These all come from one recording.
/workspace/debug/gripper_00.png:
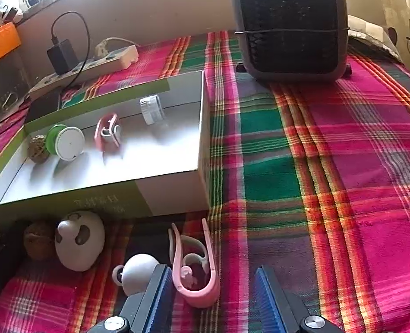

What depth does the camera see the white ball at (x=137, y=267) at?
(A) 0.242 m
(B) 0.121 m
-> (B)
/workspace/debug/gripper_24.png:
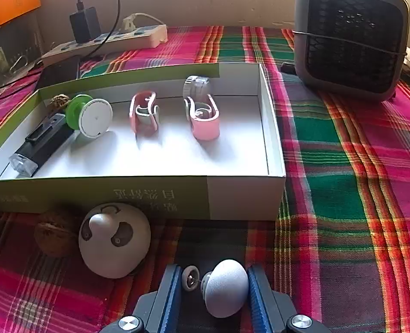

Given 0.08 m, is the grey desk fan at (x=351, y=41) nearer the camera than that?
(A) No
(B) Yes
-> (A)
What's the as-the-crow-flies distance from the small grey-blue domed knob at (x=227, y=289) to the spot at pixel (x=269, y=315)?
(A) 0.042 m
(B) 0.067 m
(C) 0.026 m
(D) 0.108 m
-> (C)
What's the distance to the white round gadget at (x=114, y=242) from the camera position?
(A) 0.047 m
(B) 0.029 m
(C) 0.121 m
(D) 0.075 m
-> (C)
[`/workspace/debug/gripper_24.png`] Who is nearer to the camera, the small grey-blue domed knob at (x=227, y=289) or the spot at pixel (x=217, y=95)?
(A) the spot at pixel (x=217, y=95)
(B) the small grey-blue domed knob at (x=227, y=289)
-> (B)
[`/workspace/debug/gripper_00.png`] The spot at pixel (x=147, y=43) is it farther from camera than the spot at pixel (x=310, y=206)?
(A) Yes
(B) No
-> (A)
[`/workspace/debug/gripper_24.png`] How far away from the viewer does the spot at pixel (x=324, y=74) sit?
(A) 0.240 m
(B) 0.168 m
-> (A)
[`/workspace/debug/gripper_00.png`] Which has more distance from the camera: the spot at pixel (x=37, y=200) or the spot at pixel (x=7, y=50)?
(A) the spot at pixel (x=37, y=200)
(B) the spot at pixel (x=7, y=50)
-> (B)
